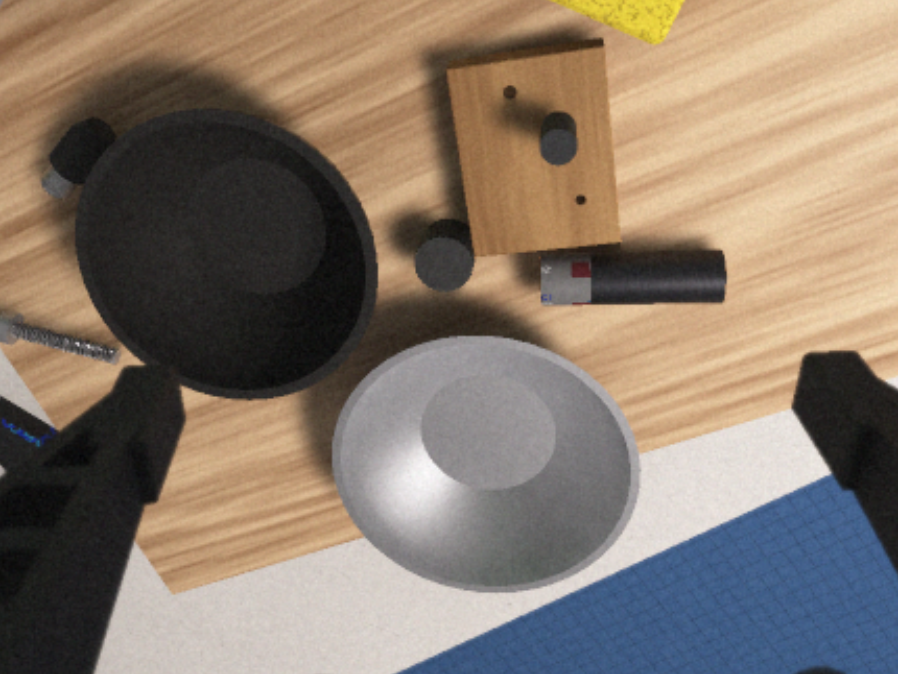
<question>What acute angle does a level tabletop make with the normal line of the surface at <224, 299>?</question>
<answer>about 41°</answer>
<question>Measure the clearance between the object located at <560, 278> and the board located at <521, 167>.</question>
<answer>about 5 millimetres</answer>
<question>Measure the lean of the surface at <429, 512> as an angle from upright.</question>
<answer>about 49°</answer>
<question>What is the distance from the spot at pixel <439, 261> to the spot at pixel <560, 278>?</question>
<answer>about 48 millimetres</answer>
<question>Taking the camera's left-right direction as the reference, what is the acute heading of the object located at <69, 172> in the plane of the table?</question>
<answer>about 45°</answer>
